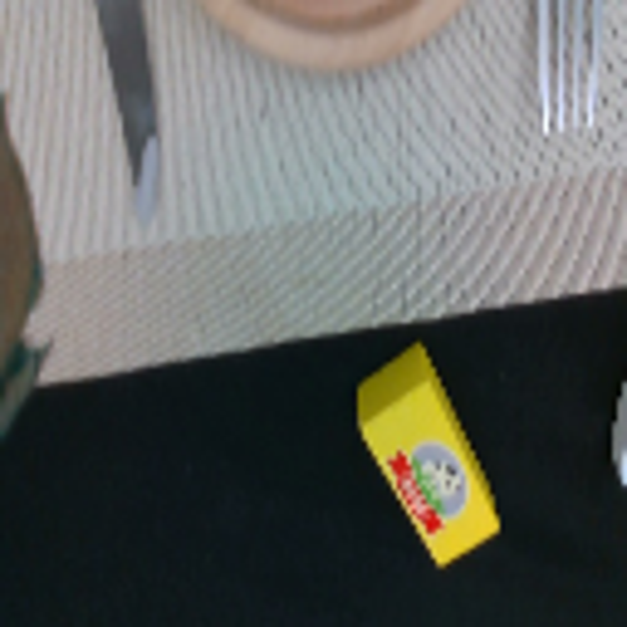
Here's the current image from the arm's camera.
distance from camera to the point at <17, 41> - 21.6 cm
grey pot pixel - not in this picture
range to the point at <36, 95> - 22.4 cm
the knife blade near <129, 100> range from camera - 22.4 cm
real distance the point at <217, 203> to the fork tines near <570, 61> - 13.7 cm
